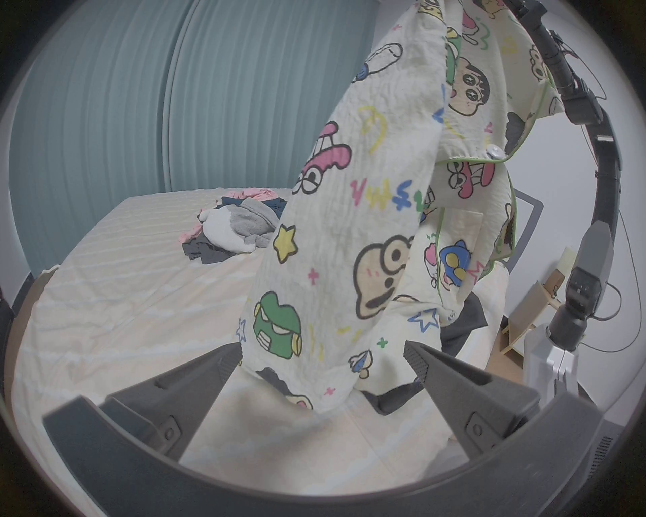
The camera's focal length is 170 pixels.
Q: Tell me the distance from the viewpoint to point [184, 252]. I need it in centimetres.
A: Estimated at 38 centimetres.
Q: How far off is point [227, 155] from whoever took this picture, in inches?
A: 44 inches, roughly.
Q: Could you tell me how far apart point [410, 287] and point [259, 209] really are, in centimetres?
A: Just about 47 centimetres.
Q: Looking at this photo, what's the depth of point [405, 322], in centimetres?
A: Its depth is about 12 centimetres.
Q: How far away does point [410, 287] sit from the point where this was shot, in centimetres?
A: 12 centimetres or so.
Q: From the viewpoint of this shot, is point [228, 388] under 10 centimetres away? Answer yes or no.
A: No.
